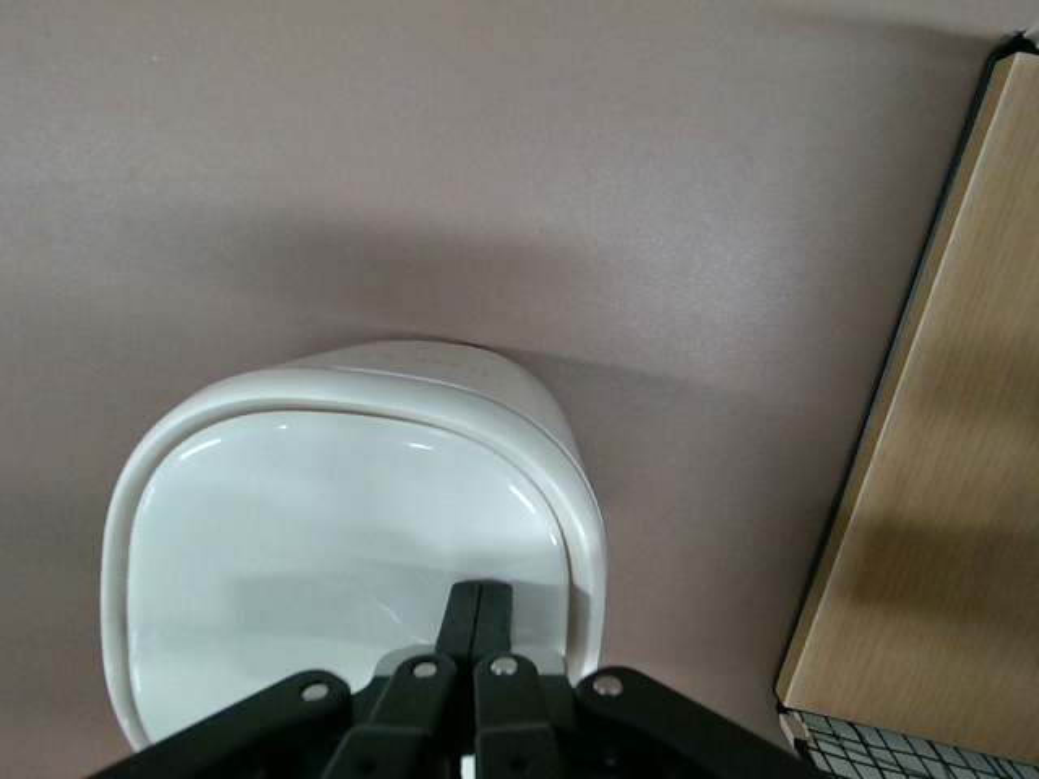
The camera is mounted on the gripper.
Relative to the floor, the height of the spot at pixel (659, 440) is 0.0 centimeters.
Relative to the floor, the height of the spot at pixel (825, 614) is 1.9 centimeters.
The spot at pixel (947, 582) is 2.0 centimeters above the floor.
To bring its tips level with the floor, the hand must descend 14.0 centimeters.
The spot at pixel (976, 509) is 2.1 centimeters above the floor.
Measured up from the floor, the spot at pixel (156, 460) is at 13.3 centimeters.
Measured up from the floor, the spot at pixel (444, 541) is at 13.7 centimeters.
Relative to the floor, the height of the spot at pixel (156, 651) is 13.7 centimeters.
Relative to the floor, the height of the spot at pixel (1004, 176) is 2.1 centimeters.
